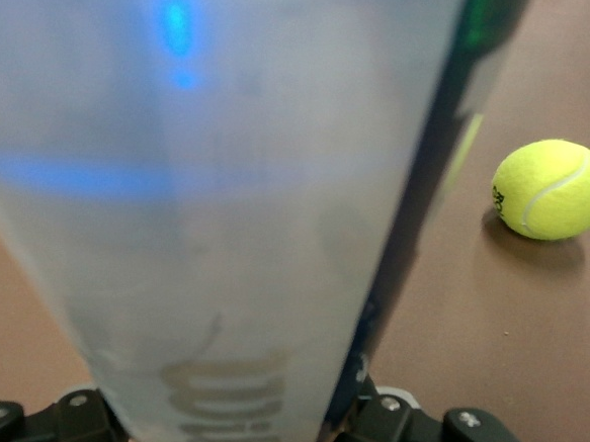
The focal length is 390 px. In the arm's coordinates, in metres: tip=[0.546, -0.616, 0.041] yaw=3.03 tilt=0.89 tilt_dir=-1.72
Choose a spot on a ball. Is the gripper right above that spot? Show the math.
Ball: at (541, 182)
Spot straight below the gripper: (246, 415)
Error right in the picture ≈ 0.187 m
Error up in the picture ≈ 0.122 m
Picture right, in the arm's axes = (cos(yaw), sin(yaw)) = (cos(3.03), sin(3.03)) = (-0.994, 0.111)
Picture up, in the arm's axes = (-sin(yaw), cos(yaw)) = (-0.111, -0.994)
Move = error right * picture right + error up * picture up = 0.187 * (-0.994, 0.111) + 0.122 * (-0.111, -0.994) = (-0.199, -0.101) m
New position = tip + move = (0.546, -0.616) + (-0.199, -0.101) = (0.347, -0.717) m
Distance to move = sqrt((-0.199)^2 + (-0.101)^2) = 0.223 m
Lined up (within 0.02 m)? 0.223 >= 0.02, so no
